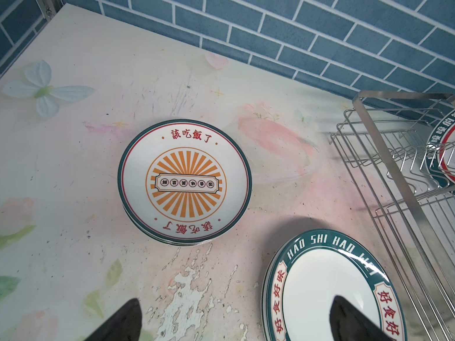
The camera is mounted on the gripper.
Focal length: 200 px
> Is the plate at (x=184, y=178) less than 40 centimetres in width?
Yep
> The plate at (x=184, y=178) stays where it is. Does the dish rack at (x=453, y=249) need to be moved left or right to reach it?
left
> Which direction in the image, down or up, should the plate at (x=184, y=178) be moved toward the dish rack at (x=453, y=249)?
down
